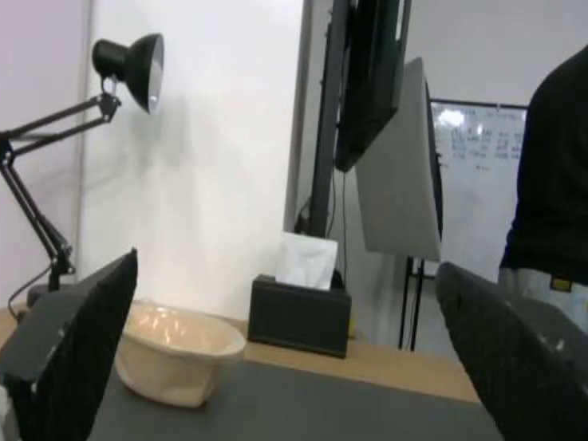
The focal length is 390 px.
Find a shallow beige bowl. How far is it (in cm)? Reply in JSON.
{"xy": [175, 352], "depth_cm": 43.4}
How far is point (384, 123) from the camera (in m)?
0.931
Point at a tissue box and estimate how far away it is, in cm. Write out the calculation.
Location: (292, 316)
Endpoints: (250, 307), (348, 325)
Size in the image = sqrt((348 - 250)**2 + (325 - 307)**2) = 100 px
True size ~ 19.8 cm
Depth = focal length * true size / size in the image = 390 * 19.8 / 100 = 77.2 cm
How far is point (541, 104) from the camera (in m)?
1.260
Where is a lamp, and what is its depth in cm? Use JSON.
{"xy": [135, 65], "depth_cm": 78.9}
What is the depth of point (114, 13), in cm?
97.3
